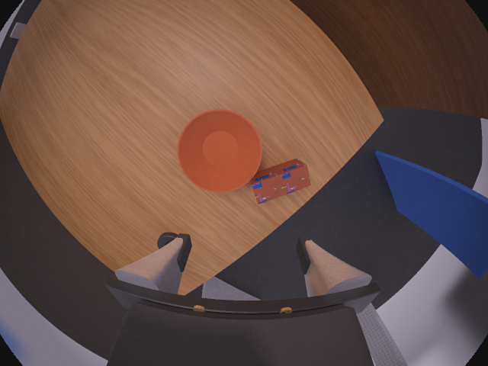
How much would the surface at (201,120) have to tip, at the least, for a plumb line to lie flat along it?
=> about 39 degrees
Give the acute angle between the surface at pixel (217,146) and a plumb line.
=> about 90 degrees
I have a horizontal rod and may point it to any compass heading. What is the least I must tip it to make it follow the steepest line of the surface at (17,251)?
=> about 90 degrees
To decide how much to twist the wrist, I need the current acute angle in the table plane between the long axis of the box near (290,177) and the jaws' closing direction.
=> about 20 degrees
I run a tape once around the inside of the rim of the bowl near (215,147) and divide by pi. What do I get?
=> about 17.1 centimeters
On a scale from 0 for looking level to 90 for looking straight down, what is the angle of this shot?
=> about 70 degrees
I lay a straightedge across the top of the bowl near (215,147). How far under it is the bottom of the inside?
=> about 5.0 centimeters
